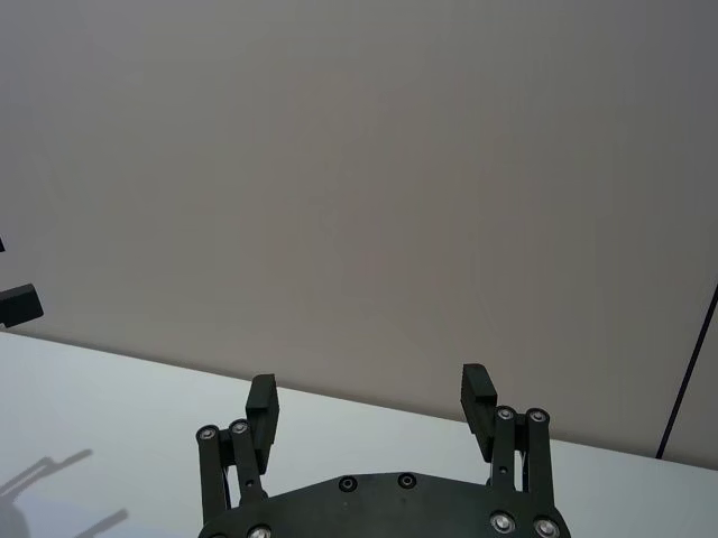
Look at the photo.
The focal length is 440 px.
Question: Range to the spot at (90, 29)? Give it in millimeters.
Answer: 414 mm.

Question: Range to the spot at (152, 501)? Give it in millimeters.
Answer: 357 mm.

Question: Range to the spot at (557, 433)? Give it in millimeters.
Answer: 449 mm.

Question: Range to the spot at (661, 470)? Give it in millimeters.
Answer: 398 mm.

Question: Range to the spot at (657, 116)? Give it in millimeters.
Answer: 332 mm.

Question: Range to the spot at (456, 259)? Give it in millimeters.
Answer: 414 mm.

